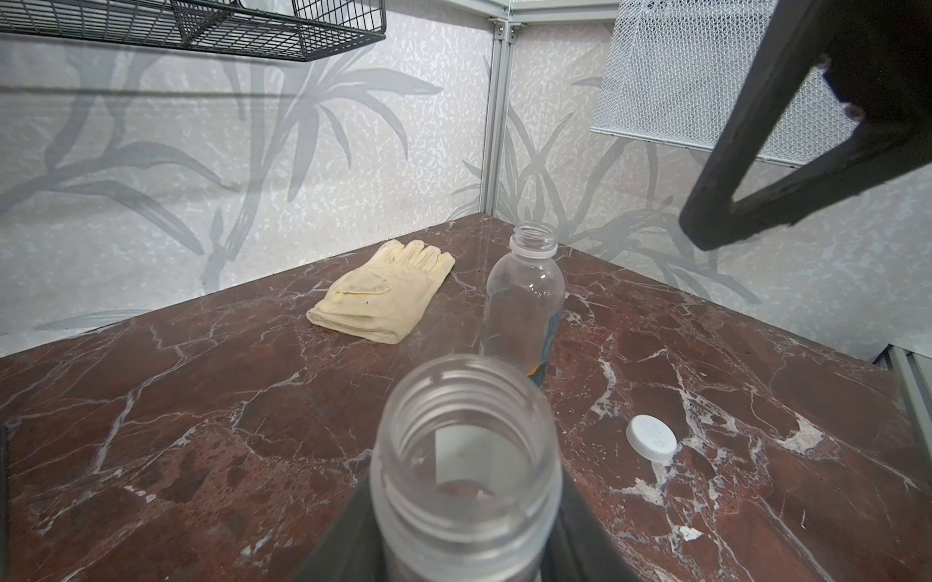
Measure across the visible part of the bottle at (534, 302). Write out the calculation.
Real span ~ 6.7 cm
Edge pixels: (486, 293), (561, 308)
Span in the image = sqrt((561 - 486)**2 + (308 - 293)**2) = 76 px
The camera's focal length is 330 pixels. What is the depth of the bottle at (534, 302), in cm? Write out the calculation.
Depth = focal length * real span / span in the image = 330 * 6.7 / 76 = 29.1 cm
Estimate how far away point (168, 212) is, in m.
0.416
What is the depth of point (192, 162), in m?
0.416
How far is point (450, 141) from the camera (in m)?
0.713
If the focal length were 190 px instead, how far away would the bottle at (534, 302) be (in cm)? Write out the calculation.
Depth = focal length * real span / span in the image = 190 * 6.7 / 76 = 16.8 cm
